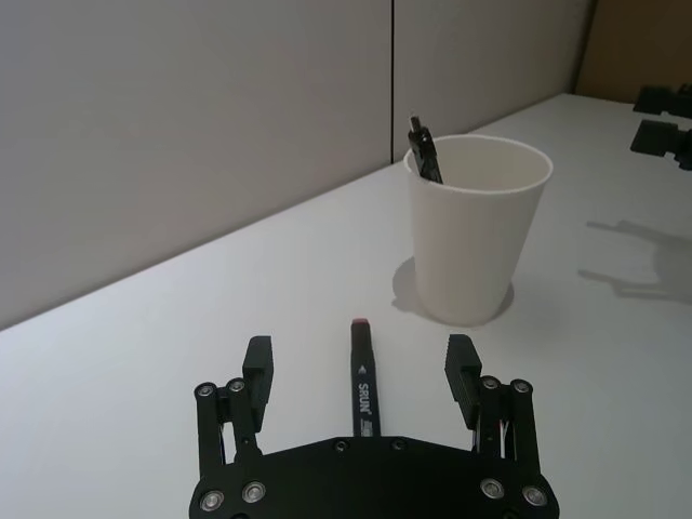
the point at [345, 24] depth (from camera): 42.2 centimetres.
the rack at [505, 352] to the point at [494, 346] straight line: No rack in view.
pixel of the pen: [364, 378]
